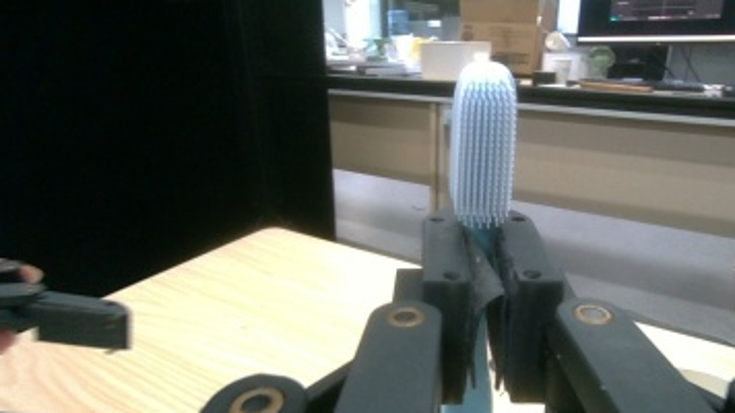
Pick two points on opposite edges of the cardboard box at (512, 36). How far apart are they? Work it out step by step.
True size ≈ 34.4 cm
Edge pixels: (461, 36), (544, 36)
Size in the image = 544 − 461 = 83 px
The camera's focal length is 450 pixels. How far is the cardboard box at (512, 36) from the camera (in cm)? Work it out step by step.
Depth = focal length × true size / size in the image = 450 × 34.4 / 83 = 186.5 cm
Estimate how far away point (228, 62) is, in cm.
133.5
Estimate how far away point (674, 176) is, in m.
1.38
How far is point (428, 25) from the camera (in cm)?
475.0
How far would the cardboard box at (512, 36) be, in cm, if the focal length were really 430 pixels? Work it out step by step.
Depth = focal length × true size / size in the image = 430 × 34.4 / 83 = 178.2 cm
